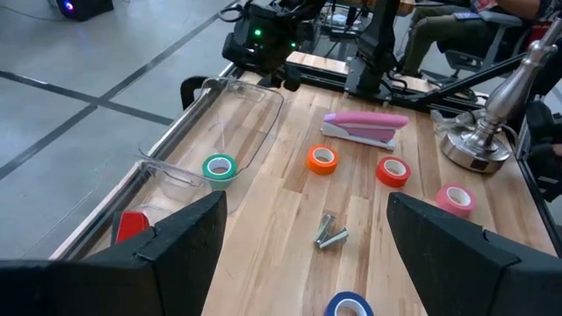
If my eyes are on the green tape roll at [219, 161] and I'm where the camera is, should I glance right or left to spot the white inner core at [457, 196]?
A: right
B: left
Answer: A: right
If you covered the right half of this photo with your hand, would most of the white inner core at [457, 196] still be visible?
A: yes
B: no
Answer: B: no
